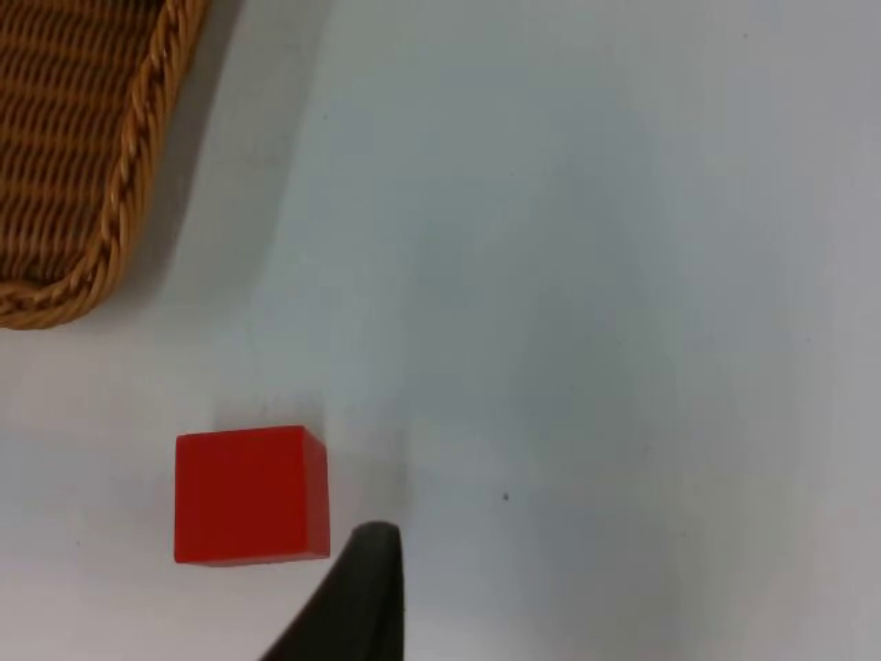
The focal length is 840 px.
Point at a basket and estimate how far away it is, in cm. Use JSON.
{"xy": [92, 69], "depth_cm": 41.4}
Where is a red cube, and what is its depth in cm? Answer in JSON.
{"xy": [252, 485], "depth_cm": 31.4}
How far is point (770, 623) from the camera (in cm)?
33.7
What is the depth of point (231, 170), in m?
0.410
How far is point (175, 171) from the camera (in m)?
0.412
